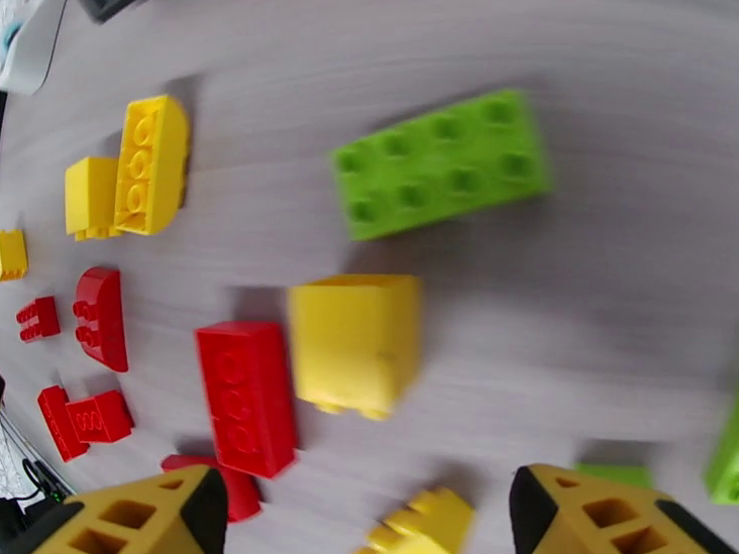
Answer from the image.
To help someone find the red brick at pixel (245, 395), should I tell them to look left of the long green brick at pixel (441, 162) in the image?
Yes
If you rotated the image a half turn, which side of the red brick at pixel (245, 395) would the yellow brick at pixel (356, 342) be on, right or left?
Left
